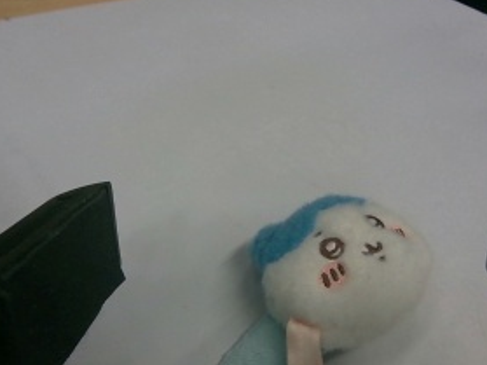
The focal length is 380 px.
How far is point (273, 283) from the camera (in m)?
0.122
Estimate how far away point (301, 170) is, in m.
0.195
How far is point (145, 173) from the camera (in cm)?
17.6
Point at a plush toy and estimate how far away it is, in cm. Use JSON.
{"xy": [342, 257], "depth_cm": 12.2}
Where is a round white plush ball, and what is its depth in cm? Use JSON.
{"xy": [360, 240], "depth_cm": 12.6}
